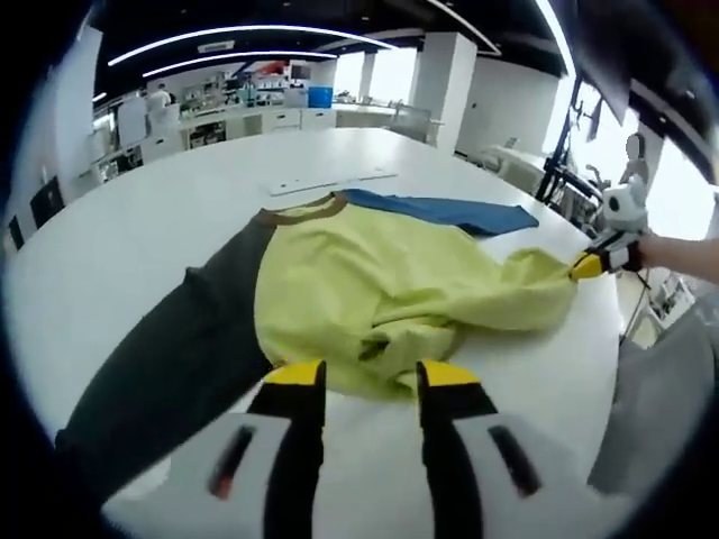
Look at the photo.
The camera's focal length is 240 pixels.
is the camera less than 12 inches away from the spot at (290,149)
No.
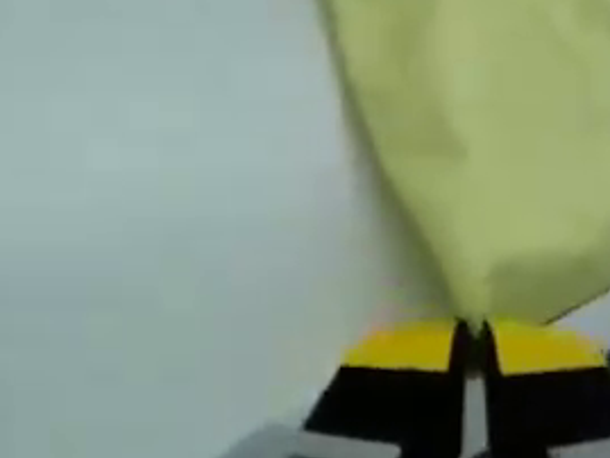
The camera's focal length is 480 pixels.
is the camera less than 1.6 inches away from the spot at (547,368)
No.
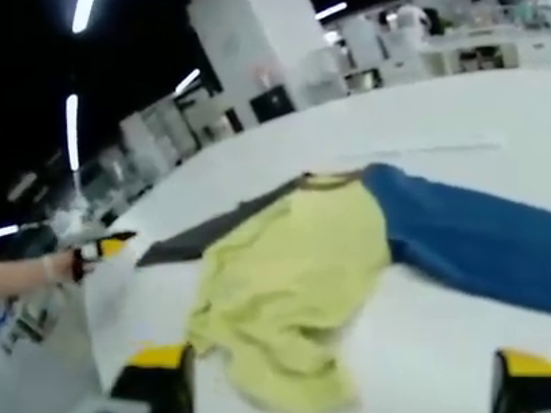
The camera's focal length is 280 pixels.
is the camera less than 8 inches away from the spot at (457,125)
No.
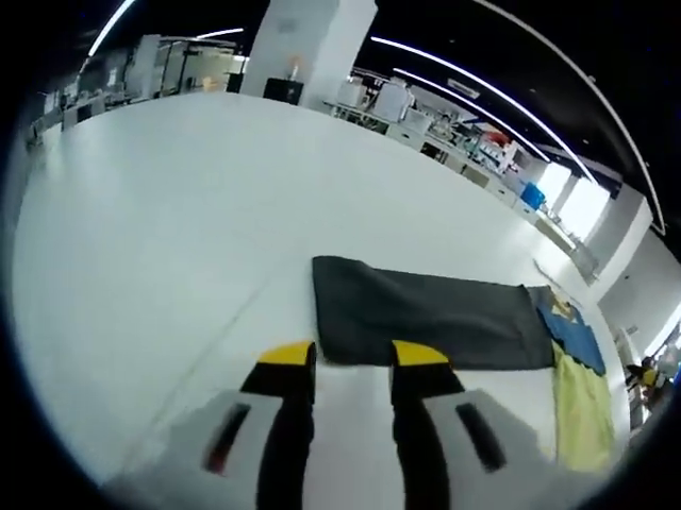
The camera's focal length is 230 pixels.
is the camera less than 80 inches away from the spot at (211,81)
No.
